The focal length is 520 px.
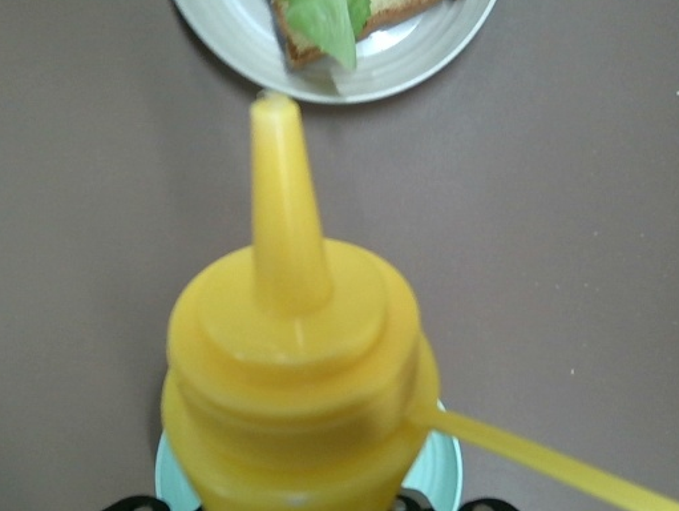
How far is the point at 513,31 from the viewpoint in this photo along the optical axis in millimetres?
319

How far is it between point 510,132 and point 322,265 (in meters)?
0.283

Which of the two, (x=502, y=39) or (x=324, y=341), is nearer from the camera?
(x=324, y=341)

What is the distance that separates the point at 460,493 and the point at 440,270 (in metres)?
0.149

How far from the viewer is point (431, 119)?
0.325 meters

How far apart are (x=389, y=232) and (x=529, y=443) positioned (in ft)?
0.569

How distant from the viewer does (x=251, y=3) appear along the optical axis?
1.005 ft

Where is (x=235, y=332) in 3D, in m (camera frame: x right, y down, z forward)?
(-0.015, 0.011, 0.077)

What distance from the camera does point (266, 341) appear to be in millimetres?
76

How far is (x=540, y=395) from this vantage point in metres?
0.351

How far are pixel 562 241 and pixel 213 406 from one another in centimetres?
31.2

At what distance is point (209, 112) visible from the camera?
12.64 inches

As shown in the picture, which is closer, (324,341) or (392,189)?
(324,341)

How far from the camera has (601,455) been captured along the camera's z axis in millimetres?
358

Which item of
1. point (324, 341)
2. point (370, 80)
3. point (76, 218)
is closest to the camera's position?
point (324, 341)

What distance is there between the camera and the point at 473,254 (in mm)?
337

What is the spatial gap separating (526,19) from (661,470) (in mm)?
330

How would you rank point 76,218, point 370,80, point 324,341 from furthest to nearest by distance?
1. point 76,218
2. point 370,80
3. point 324,341

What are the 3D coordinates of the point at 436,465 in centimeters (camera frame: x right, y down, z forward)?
(6.6, 14.3, 34.1)

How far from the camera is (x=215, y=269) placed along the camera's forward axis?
0.087 meters

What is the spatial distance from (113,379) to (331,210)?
182 millimetres

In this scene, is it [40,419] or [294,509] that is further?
[40,419]

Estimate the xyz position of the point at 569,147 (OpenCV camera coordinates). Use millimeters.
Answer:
(149, -70, 329)
